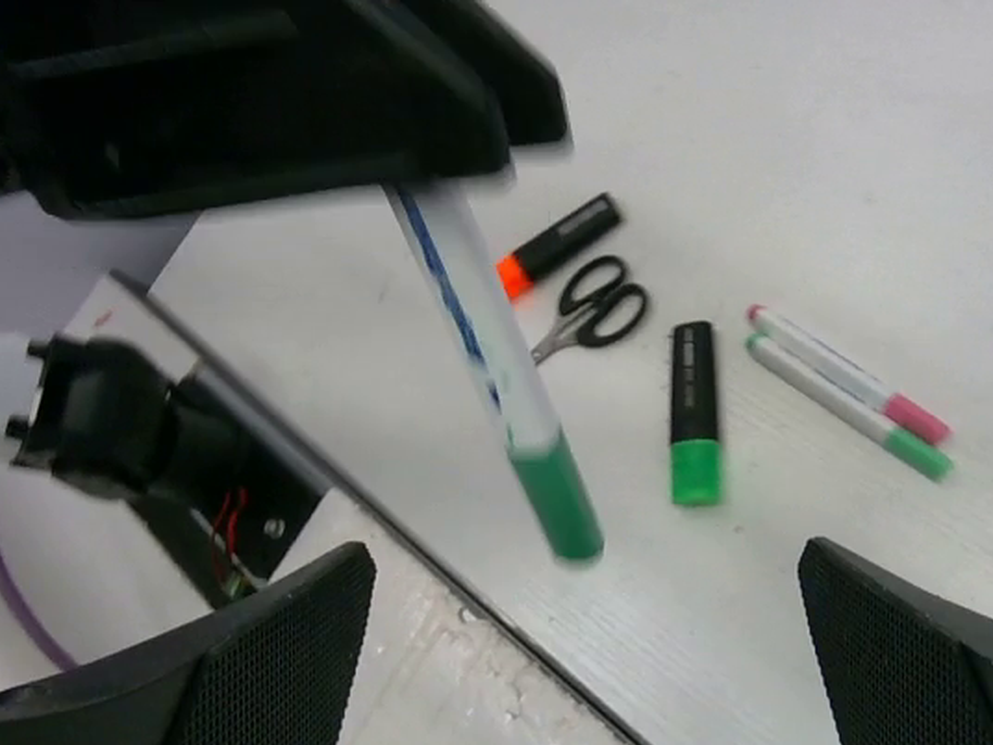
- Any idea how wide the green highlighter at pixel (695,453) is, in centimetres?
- Roughly 2.5 cm.
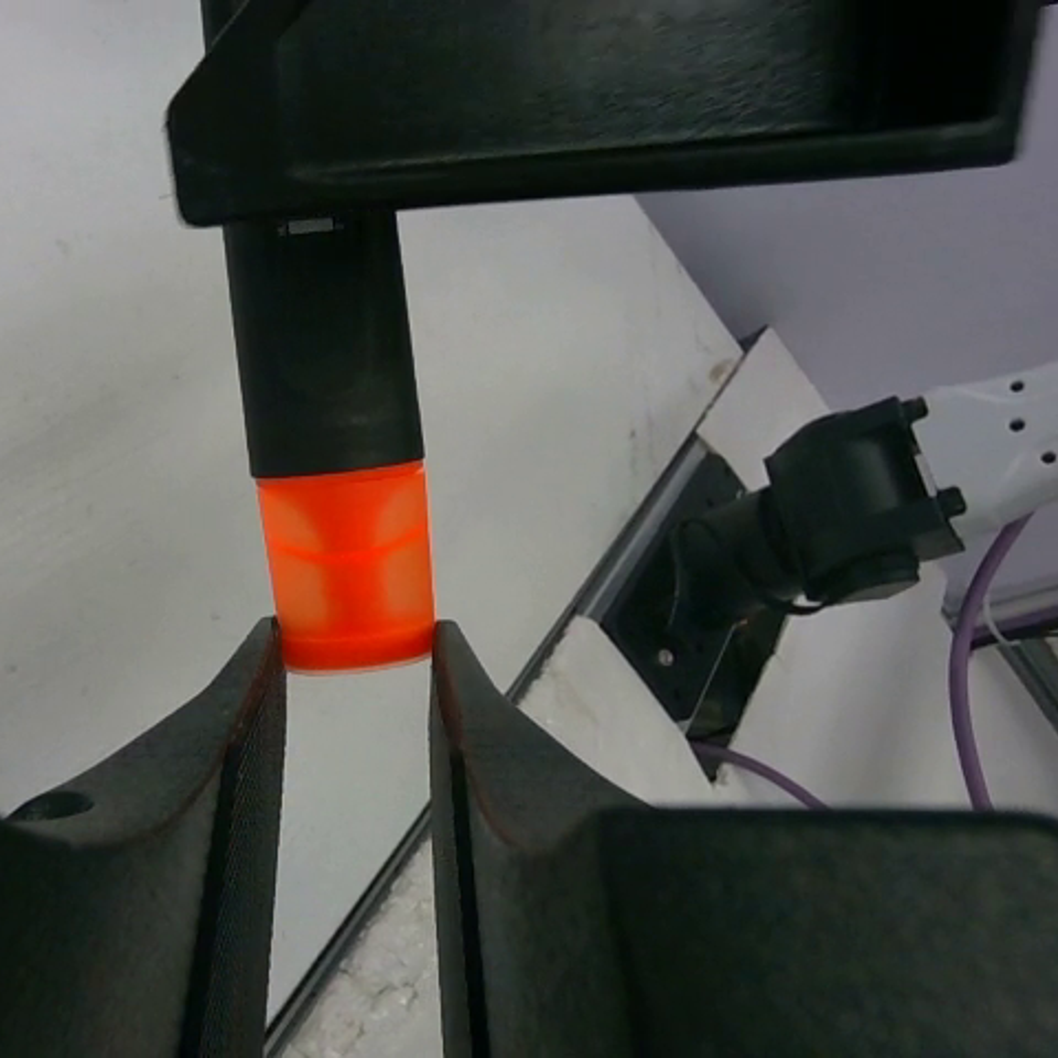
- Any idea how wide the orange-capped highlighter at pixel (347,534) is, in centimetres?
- Roughly 2.5 cm.
